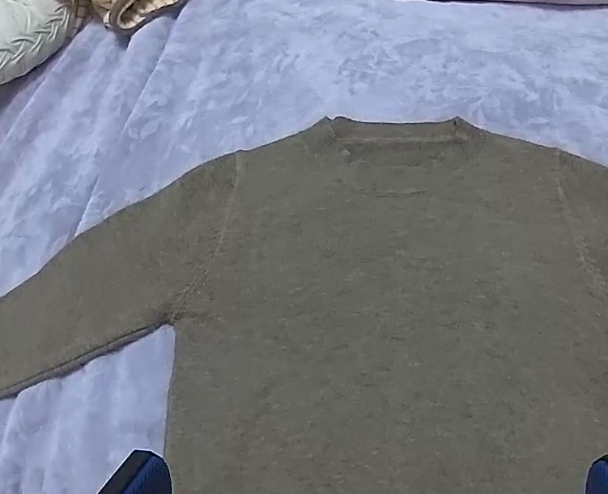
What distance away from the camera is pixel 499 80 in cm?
50.7

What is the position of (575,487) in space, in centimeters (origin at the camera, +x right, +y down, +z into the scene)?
(21.1, 18.6, 31.6)

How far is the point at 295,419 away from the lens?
1.278 feet

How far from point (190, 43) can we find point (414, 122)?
0.337 meters

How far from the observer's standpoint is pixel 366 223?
45.8 cm

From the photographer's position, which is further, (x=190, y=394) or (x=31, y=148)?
(x=31, y=148)

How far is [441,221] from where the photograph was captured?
44.5cm

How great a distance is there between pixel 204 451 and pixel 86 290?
0.673 ft

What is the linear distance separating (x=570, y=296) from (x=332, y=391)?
0.223m

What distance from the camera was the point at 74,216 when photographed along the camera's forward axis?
53.6 cm

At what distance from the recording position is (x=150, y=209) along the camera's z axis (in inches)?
19.84

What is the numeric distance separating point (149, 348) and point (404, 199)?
0.906 ft

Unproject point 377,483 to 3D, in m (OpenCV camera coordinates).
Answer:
(0.054, 0.181, 0.351)

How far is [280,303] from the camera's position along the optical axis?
0.438 metres

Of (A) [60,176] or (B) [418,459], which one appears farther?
(A) [60,176]

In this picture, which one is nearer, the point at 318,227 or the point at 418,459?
the point at 418,459

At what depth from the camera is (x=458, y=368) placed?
383mm

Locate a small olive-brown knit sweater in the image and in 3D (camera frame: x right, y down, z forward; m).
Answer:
[388, 375], at (0.068, 0.104, 0.392)

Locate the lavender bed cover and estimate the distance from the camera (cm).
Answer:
[452,67], 52.8 cm
